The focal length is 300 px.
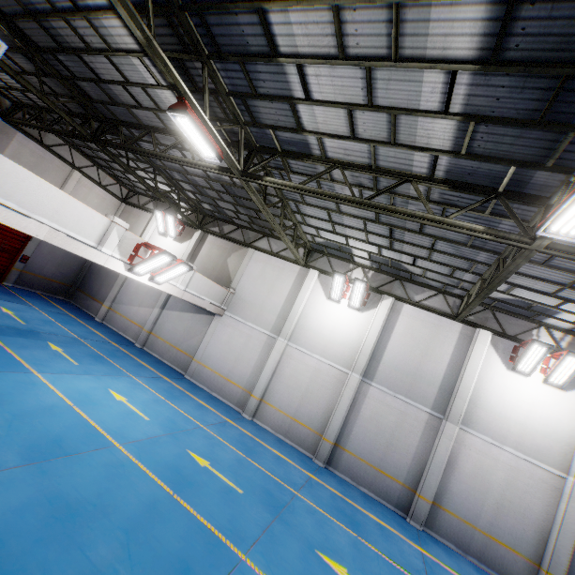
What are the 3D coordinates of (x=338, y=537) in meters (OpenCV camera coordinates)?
(1.37, 6.79, 8.13)

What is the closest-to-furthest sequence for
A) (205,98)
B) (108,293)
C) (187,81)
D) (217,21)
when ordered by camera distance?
(217,21)
(205,98)
(187,81)
(108,293)

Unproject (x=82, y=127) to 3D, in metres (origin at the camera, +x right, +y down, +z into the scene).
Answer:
(-8.02, -6.25, 11.59)

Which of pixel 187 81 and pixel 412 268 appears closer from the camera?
pixel 187 81

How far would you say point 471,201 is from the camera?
747cm

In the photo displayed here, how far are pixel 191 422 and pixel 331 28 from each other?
11.8 m

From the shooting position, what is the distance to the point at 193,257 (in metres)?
18.7

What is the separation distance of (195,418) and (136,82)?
37.7ft

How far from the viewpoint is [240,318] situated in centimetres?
1621

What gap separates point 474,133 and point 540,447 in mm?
11653

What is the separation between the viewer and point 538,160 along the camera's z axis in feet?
18.6

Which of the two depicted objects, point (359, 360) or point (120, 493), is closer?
point (120, 493)

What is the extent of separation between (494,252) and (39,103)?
20108mm

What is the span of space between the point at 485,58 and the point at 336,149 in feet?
12.3

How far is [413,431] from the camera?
40.5ft

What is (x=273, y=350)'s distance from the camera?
48.8ft

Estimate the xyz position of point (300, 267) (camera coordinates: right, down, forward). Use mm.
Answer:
(687, -1048, 16036)

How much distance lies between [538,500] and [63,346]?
18790mm

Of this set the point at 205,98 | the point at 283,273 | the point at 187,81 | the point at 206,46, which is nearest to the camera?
the point at 206,46

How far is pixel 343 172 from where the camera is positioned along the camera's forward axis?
802 centimetres

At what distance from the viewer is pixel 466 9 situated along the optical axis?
4.07 m

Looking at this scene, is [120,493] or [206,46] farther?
[206,46]

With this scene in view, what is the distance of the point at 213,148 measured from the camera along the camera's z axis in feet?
24.8
